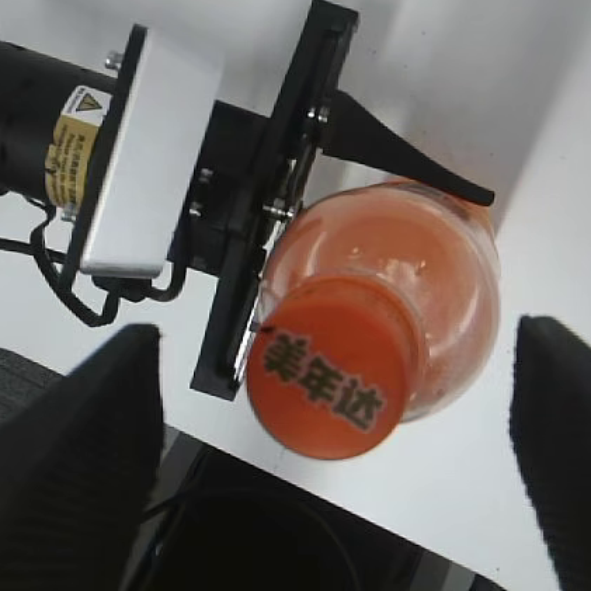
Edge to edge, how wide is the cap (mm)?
28
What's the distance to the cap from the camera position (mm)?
114
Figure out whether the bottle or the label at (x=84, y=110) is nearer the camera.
bottle
